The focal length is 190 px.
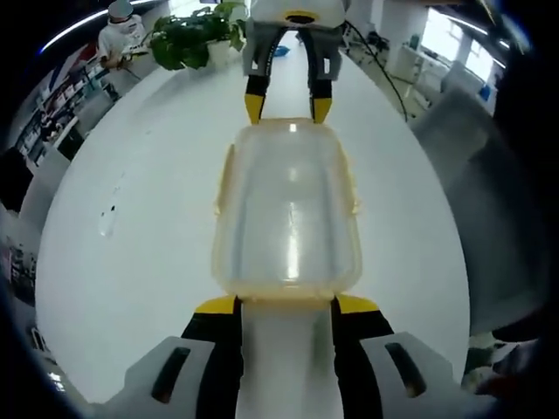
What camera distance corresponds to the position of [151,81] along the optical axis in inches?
23.35

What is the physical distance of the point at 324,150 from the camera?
232 millimetres

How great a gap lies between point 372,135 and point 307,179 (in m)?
0.185

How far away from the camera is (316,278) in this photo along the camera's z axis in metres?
0.168

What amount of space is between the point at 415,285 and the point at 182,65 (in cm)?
83.3

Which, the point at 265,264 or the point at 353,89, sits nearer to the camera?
the point at 265,264

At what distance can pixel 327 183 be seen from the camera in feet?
0.699

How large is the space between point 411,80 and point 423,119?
347.3 centimetres

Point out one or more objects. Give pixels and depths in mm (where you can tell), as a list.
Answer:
- green plant [188,39]
- grey chair [472,147]
- white table [140,227]: 211 mm
- clear plastic food container [289,209]

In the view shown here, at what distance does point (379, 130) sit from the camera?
0.993ft

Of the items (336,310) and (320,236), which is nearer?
(336,310)

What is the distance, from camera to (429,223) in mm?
209

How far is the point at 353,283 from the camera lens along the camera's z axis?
17.2cm

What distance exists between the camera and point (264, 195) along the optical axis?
0.679ft

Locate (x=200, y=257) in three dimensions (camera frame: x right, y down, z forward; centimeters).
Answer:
(-9.8, 5.6, 19.3)

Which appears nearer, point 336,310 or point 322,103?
point 336,310

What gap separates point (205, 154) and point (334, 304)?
27.7 cm

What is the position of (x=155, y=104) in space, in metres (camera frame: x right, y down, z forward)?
(-0.414, -0.333, 0.410)
